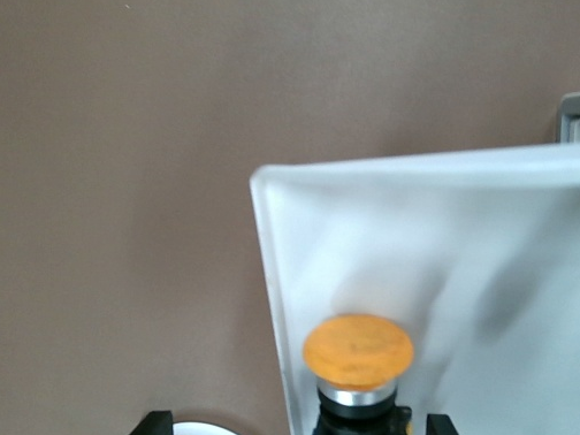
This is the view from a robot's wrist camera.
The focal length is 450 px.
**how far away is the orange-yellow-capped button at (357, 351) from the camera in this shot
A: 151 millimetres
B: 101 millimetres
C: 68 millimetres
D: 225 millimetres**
A

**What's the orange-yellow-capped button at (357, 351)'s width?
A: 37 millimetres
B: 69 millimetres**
A

